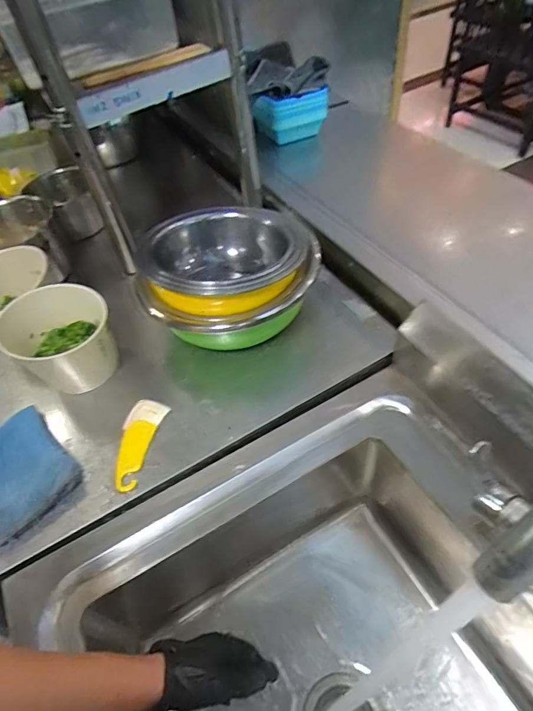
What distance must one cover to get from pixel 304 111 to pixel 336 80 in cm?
29.6

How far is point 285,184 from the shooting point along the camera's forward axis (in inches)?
41.99

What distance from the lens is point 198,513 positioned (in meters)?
0.53

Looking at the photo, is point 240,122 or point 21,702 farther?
point 240,122

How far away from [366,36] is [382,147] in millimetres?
280

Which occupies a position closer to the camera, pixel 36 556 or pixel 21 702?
pixel 21 702

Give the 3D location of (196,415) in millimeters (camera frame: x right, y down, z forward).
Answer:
(-96, 83, 610)

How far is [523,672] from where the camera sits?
54.4 cm

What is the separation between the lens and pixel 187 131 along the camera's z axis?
1.04 metres

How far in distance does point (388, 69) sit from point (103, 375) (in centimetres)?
108.3

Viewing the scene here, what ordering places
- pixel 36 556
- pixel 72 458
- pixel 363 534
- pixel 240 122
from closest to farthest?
pixel 36 556
pixel 72 458
pixel 363 534
pixel 240 122

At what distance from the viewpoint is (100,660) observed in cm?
36.2

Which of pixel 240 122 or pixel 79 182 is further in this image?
pixel 79 182

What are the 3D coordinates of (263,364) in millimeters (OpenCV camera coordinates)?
(-4, 13, 660)

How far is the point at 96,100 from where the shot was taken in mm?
597

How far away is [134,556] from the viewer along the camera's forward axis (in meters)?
0.51

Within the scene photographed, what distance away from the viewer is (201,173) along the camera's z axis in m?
1.15

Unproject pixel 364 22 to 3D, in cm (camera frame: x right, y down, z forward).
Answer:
(23.4, -79.3, 105.5)

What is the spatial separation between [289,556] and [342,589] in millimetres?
92

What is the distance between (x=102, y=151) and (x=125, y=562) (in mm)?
899

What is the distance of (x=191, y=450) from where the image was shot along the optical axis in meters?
0.58

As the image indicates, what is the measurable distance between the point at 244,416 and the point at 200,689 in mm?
301

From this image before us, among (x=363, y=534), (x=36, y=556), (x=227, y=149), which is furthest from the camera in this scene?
(x=227, y=149)
